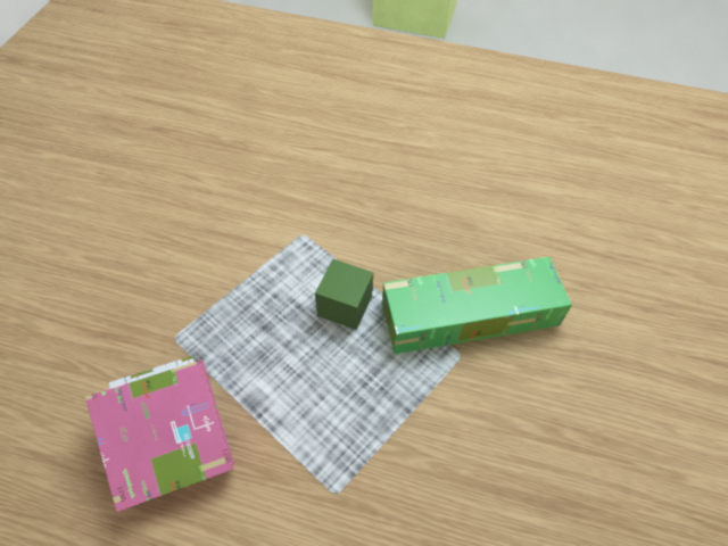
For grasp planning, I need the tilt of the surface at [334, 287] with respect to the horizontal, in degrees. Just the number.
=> 0
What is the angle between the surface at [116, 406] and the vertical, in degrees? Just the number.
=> 64
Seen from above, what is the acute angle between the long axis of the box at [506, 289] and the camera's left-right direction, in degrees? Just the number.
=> 11
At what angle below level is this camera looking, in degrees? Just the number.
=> 55
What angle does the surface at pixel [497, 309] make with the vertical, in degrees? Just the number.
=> 90
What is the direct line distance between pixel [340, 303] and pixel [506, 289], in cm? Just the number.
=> 20
